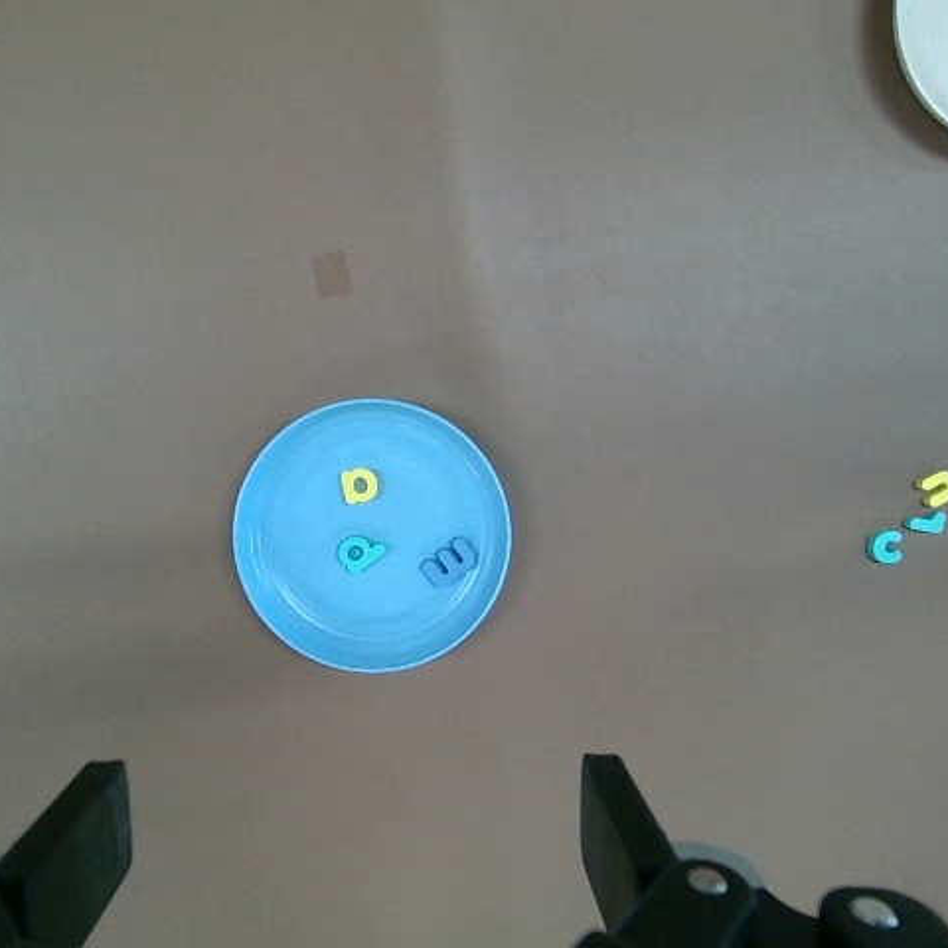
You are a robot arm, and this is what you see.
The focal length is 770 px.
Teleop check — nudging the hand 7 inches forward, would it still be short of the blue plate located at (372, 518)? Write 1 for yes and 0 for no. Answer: 1
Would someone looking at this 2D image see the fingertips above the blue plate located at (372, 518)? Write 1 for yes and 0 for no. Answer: 0
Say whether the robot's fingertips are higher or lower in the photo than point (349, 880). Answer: higher
